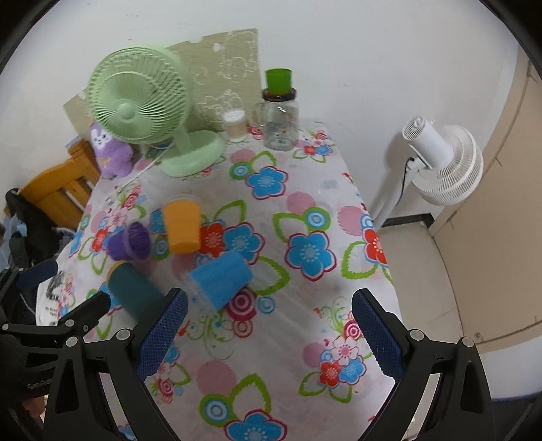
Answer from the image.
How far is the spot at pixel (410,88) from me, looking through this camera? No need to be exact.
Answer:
Around 42 cm.
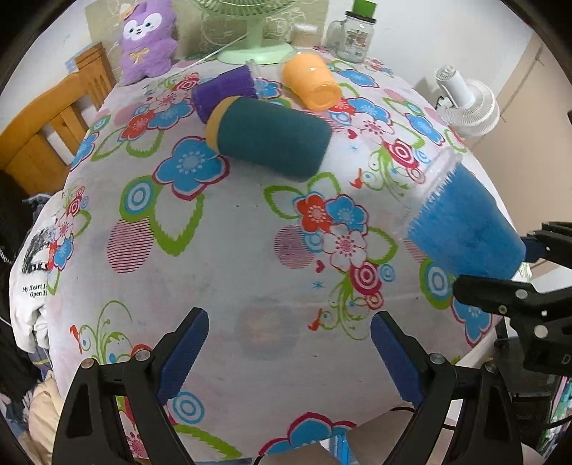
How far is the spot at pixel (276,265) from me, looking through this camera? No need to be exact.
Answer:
Around 17 cm.
